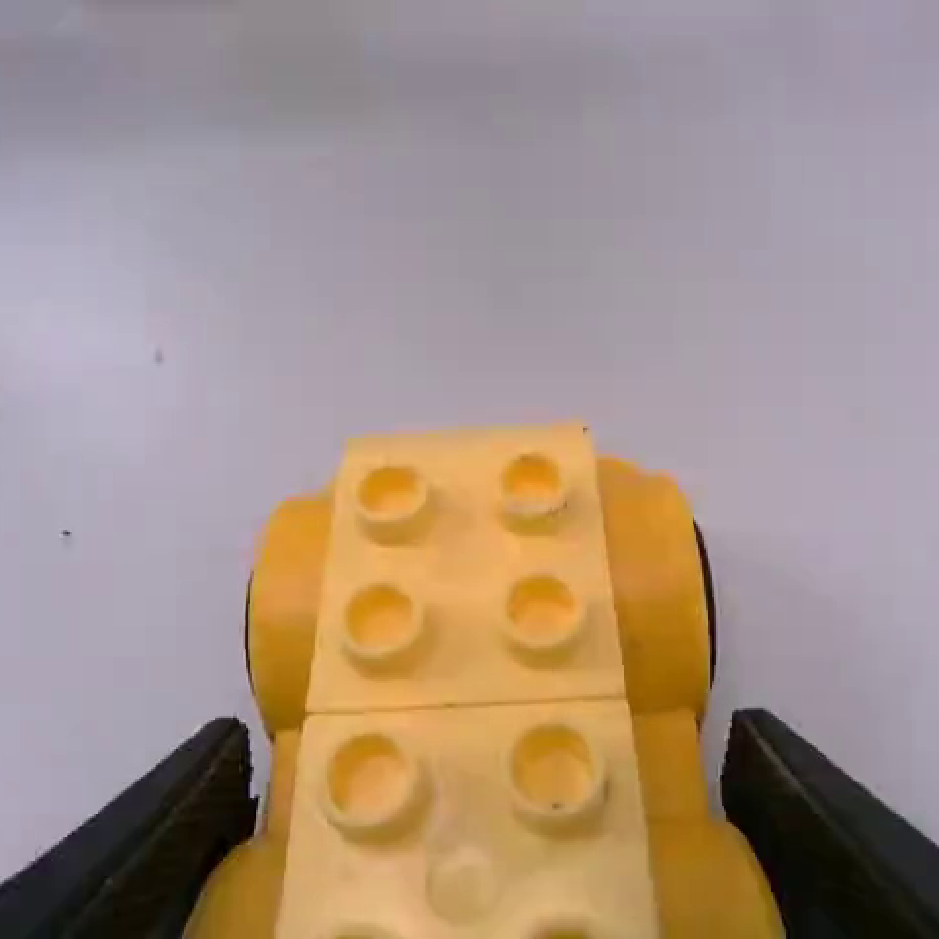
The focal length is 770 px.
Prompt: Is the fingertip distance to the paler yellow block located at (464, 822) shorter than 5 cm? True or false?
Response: True

